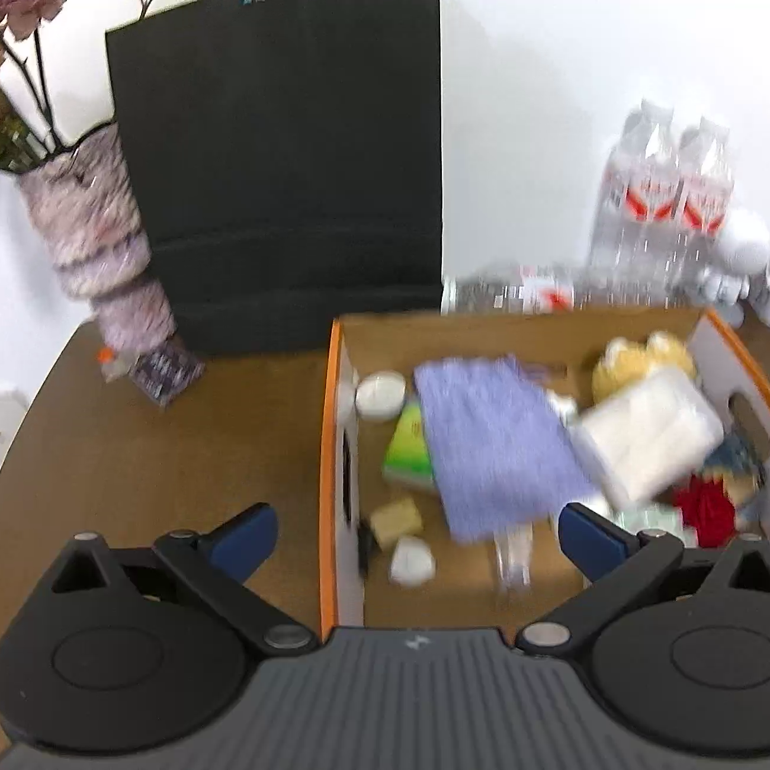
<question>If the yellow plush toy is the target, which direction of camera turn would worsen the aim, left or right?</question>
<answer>left</answer>
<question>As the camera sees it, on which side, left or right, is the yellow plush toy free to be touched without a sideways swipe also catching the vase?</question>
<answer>right</answer>
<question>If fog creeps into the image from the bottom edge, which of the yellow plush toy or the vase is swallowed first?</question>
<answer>the yellow plush toy</answer>
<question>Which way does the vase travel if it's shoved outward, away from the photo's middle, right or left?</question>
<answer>left</answer>
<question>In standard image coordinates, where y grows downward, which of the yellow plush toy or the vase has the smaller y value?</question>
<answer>the vase</answer>
